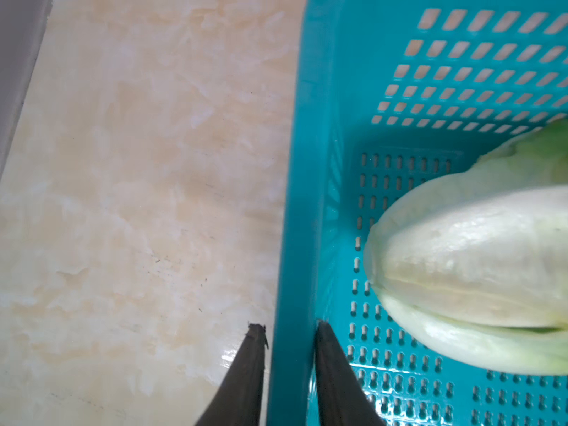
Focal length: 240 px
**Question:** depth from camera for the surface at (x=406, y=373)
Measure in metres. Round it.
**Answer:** 0.17

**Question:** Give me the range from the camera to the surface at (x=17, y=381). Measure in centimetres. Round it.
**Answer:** 20

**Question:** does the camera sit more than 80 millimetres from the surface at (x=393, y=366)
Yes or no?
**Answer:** Yes

